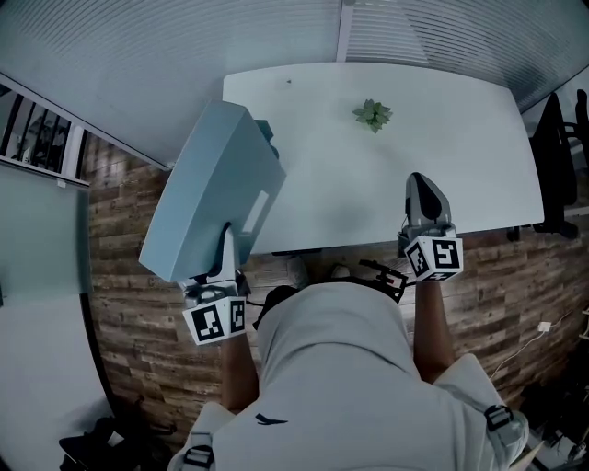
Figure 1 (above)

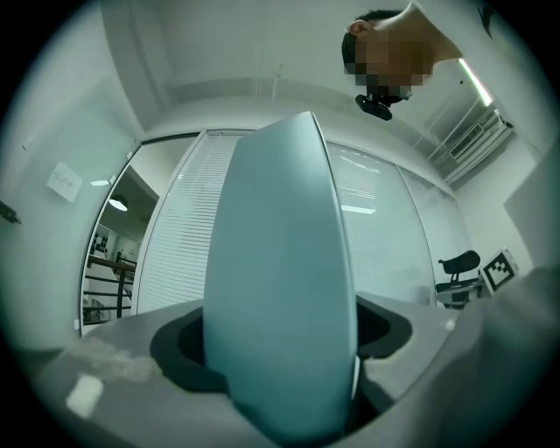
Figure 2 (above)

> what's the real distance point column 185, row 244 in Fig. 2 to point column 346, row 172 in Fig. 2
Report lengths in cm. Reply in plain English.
Straight line: 123.5cm.
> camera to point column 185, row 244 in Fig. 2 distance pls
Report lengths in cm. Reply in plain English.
Maybe 61.8cm.
